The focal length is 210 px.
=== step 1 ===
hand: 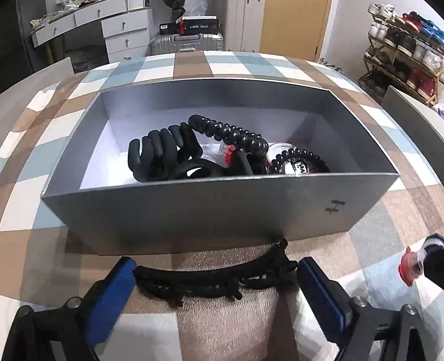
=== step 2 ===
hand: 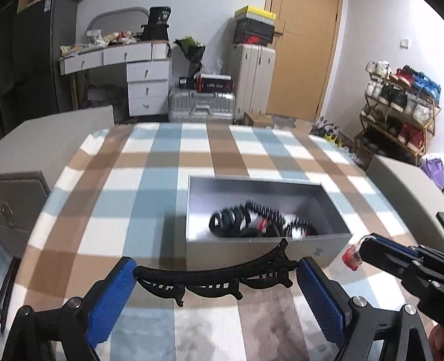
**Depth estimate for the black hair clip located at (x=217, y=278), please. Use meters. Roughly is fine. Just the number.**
0.10

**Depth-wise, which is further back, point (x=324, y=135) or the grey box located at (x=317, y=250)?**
point (x=324, y=135)

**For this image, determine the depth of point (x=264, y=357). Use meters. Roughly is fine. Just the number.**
0.13

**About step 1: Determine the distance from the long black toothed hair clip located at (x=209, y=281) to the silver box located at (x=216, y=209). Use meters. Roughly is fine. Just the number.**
0.04

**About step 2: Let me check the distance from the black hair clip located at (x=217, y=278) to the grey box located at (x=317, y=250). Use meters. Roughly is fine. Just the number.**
0.14

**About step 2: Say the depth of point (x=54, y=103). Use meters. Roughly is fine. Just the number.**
1.27

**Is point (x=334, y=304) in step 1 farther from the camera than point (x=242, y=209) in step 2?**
No

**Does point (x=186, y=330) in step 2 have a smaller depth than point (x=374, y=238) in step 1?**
No

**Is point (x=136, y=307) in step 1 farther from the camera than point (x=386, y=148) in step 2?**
No

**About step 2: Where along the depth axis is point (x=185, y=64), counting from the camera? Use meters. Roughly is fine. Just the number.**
1.72

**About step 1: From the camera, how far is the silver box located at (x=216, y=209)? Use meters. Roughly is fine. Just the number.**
0.08

